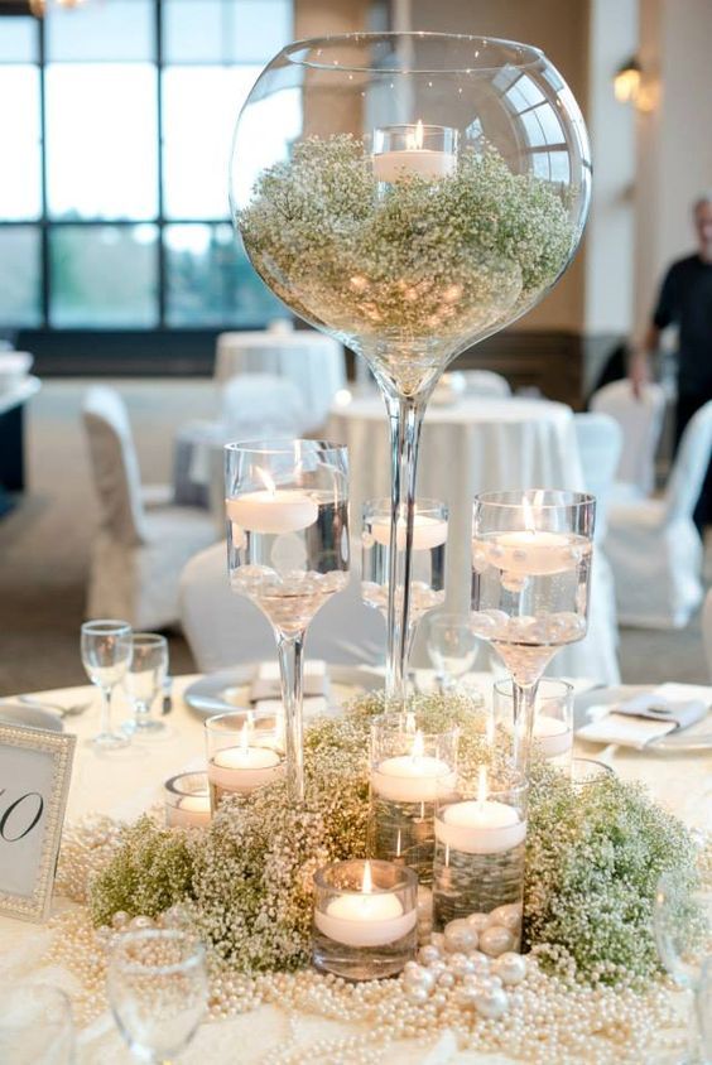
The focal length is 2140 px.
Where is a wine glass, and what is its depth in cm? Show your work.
Location: (408, 215)
Edge pixels: (393, 694), (413, 33)
Span in pixels = sqrt((413 - 393)^2 + (694 - 33)^2) = 661 px
True span: about 64.6 cm
Depth = focal length * true span / span in pixels = 2140 * 64.6 / 661 = 209.1 cm
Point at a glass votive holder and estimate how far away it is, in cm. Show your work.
Location: (481, 864)
Edge pixels: (476, 948), (484, 769)
Span in pixels = sqrt((484 - 476)^2 + (948 - 769)^2) = 179 px
True span: about 16.6 cm
Depth = focal length * true span / span in pixels = 2140 * 16.6 / 179 = 198.5 cm
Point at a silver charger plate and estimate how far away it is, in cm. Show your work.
Location: (241, 680)
Edge pixels: (183, 693), (383, 678)
Span in pixels = sqrt((383 - 183)^2 + (693 - 678)^2) = 201 px
True span: about 26.7 cm
Depth = focal length * true span / span in pixels = 2140 * 26.7 / 201 = 284.3 cm
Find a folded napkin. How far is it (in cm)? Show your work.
Location: (274, 684)
Edge pixels: (251, 685), (327, 676)
Span in pixels = sqrt((327 - 251)^2 + (685 - 676)^2) = 77 px
True span: about 10.0 cm
Depth = focal length * true span / span in pixels = 2140 * 10.0 / 77 = 277.9 cm
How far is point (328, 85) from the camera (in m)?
2.104
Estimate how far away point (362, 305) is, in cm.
209.8
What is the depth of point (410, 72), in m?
2.086
